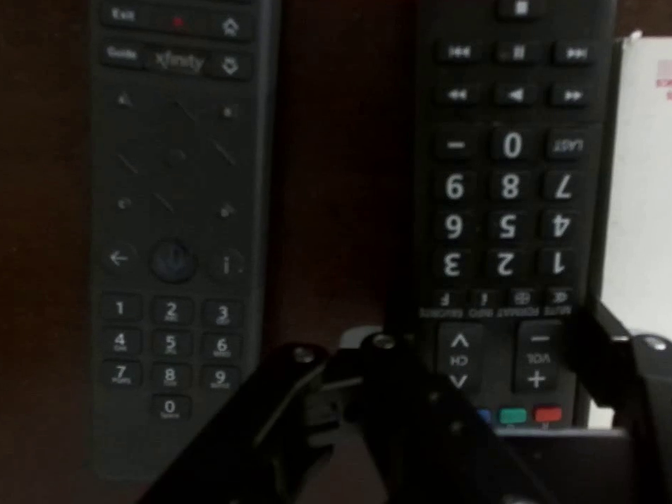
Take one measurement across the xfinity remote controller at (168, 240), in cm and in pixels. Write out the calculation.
Actual size ≈ 4.4 cm
Edge pixels: (91, 240), (266, 240)
Size in the image = 266 - 91 = 175 px
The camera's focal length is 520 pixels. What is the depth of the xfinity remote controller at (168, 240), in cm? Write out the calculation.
Distance from the camera = focal length · actual size / size in the image = 520 · 4.4 / 175 = 13.1 cm
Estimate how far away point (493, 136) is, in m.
0.133
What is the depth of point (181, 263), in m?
0.137
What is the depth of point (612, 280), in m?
0.163
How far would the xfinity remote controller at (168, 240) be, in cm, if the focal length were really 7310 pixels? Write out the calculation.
Distance from the camera = focal length · actual size / size in the image = 7310 · 4.4 / 175 = 183.8 cm
